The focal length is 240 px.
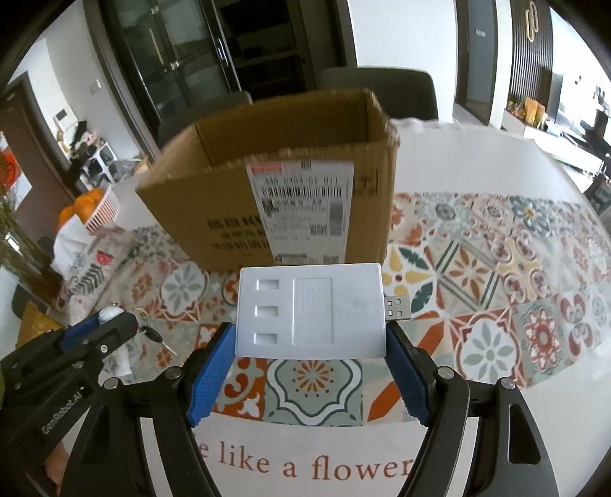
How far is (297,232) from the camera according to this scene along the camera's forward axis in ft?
0.689

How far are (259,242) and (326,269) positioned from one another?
0.126m

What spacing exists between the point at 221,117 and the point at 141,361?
33.9cm

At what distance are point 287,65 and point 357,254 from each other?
320.1 centimetres

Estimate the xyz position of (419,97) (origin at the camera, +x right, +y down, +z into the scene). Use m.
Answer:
(0.341, -0.510, 0.534)

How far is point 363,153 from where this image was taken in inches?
5.37

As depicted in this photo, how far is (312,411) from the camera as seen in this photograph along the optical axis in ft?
0.608

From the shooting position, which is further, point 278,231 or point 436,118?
point 436,118

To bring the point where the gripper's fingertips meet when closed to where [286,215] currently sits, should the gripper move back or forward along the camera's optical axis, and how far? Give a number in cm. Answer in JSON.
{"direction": "forward", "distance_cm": 6.3}

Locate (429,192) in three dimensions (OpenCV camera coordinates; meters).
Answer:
(0.184, -0.107, 0.315)

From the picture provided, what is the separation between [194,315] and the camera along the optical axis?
26.4 cm

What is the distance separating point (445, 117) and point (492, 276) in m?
1.469

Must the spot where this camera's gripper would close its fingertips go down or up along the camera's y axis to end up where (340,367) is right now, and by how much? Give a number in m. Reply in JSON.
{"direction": "down", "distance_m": 0.061}

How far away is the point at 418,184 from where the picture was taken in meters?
0.328

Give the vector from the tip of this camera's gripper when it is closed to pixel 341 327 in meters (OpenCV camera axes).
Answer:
(0.014, -0.006, -0.021)

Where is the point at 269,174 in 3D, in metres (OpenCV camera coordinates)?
(-0.028, -0.063, 0.157)

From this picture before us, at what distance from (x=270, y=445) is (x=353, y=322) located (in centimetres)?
16.5

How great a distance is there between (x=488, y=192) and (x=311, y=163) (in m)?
0.341

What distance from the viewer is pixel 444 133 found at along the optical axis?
418 millimetres

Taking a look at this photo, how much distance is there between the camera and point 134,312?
283mm

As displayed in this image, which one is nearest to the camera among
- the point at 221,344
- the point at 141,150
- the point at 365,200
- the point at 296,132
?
the point at 221,344

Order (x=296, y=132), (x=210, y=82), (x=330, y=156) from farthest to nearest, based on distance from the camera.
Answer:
(x=210, y=82), (x=296, y=132), (x=330, y=156)

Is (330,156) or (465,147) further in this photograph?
(465,147)

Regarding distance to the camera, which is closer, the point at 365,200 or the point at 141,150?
the point at 365,200

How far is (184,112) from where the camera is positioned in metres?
0.547

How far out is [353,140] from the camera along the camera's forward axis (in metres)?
0.265

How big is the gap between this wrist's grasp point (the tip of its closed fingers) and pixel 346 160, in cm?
10.7
